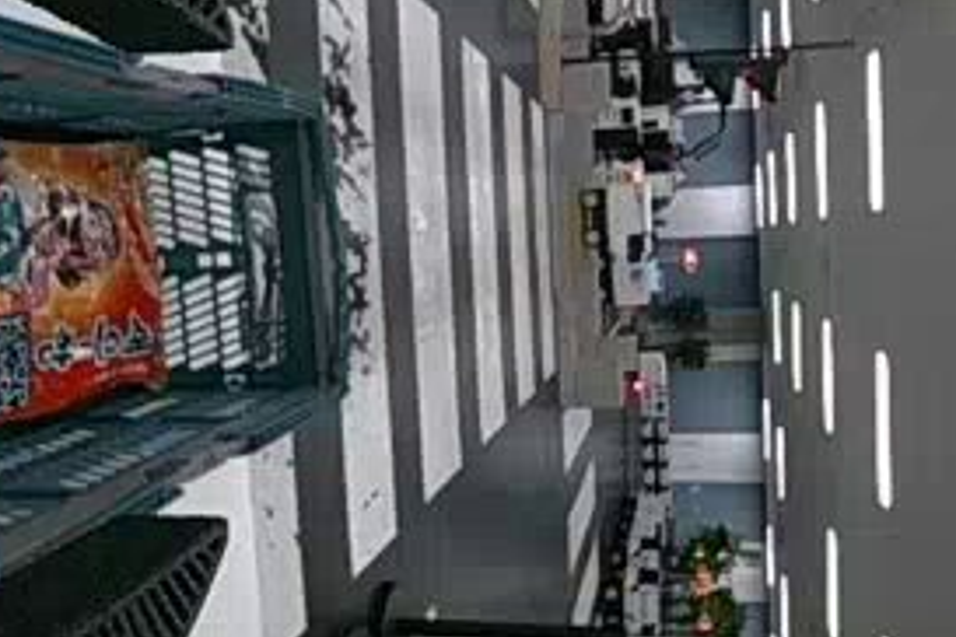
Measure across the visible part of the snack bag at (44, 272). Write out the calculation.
Real size: about 15.2 cm
Opposite edges: (32, 143), (57, 412)
Size in the image = sqrt((57 - 32)^2 + (412 - 143)^2) = 270 px
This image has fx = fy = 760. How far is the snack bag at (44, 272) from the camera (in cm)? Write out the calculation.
Depth = focal length * real size / size in the image = 760 * 15.2 / 270 = 42.8 cm
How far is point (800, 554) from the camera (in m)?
10.304
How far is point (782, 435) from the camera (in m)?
12.210
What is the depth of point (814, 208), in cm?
883.9
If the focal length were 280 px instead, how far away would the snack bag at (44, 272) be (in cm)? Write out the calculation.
Depth = focal length * real size / size in the image = 280 * 15.2 / 270 = 15.8 cm
